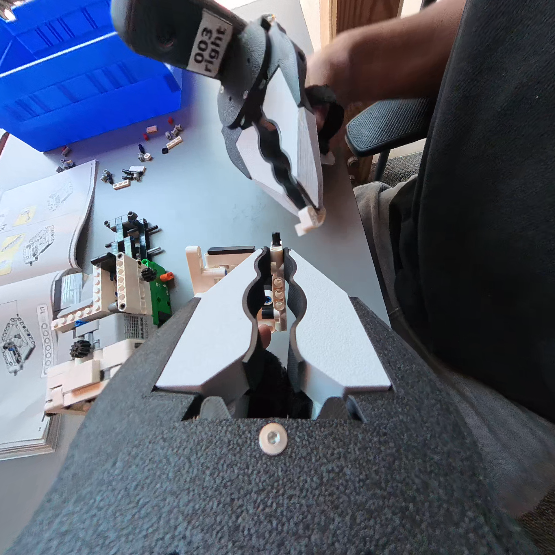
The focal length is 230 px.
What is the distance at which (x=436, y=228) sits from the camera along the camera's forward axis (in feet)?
0.788

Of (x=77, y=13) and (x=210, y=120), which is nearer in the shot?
(x=210, y=120)

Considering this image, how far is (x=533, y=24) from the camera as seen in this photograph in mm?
135

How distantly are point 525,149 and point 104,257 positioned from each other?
1.068 ft

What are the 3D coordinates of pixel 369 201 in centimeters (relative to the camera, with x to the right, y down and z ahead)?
(16.5, -13.6, 41.6)

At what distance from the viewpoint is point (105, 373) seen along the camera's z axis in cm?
17.1

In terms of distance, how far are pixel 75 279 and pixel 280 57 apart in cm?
24.7

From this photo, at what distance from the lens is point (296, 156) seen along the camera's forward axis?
0.153 metres

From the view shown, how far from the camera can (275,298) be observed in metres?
0.141

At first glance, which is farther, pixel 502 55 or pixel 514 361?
pixel 514 361

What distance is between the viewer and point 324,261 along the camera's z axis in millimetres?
234

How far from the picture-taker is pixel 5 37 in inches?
15.21

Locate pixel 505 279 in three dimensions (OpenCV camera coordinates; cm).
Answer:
(18.8, 0.2, 19.2)

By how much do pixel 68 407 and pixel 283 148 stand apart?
0.254 meters

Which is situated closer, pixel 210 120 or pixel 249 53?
pixel 249 53

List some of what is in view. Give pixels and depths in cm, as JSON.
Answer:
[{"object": "open instruction booklet", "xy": [36, 240], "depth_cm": 31.2}, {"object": "white sub-assembly", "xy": [277, 288], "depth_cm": 14.0}, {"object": "partly built truck", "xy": [120, 288], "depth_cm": 19.5}, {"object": "small white connector", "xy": [307, 223], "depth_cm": 15.5}, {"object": "grey table", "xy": [195, 195], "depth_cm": 29.8}, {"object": "blue bin", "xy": [75, 81], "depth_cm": 30.9}]

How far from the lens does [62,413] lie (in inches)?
7.12

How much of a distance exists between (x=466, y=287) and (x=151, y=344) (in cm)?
27.4
